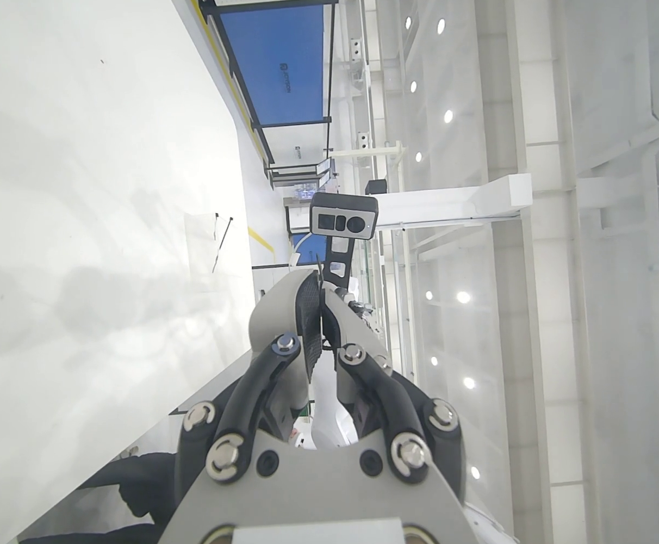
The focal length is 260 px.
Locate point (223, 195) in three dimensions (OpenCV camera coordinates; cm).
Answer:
(-22.4, -15.9, 51.6)

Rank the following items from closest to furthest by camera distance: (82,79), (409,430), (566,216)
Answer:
(409,430) → (82,79) → (566,216)

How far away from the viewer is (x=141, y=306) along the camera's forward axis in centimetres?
24.9

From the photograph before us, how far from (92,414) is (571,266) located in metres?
3.536

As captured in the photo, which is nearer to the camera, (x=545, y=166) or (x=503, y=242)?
(x=545, y=166)

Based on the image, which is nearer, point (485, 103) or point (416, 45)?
point (485, 103)

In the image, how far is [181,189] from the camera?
0.357 m

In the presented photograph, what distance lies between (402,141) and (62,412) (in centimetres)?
534.6

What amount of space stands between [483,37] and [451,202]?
6.392 ft

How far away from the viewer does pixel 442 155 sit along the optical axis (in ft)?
12.469

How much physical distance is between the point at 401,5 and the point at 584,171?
401.3 centimetres

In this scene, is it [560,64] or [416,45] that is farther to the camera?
[416,45]

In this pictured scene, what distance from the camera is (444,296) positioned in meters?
4.070

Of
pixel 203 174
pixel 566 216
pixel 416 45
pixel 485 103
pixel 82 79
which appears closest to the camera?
pixel 82 79

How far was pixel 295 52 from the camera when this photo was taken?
220.8 centimetres

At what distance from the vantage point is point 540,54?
8.760 ft

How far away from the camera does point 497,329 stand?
10.075 feet

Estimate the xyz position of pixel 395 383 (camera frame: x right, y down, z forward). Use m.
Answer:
(0.021, 0.036, 0.077)

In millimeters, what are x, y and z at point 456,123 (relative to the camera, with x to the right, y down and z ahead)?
(1699, -1991, 3487)

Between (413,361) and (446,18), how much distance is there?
17.398 feet

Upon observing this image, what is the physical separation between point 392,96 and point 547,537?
6.494m

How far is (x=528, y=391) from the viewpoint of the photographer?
2.854 m

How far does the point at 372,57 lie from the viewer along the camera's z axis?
4540 mm
